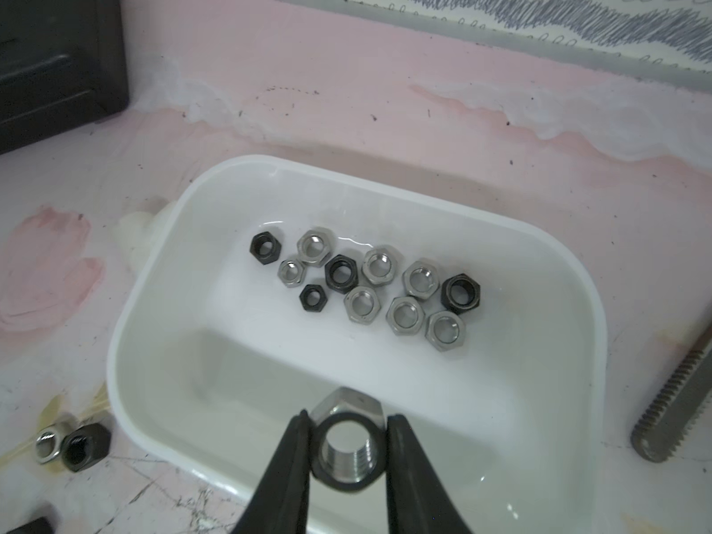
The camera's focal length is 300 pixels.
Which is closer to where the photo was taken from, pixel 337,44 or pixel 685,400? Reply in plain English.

From the camera's viewpoint, the closer of pixel 337,44 and pixel 685,400 is pixel 685,400.

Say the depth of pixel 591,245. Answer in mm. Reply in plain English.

The distance between the lens and pixel 591,245 is 227 mm.

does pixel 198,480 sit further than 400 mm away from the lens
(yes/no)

no

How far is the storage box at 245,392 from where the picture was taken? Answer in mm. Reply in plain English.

The storage box at 245,392 appears at a camera distance of 209 mm.

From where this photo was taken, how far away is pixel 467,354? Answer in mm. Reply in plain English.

The camera is separated from pixel 467,354 by 210 mm.

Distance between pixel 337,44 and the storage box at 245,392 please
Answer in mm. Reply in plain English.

Measured in 3D, the distance from pixel 337,44 to the storage box at 245,392 is 311 mm.

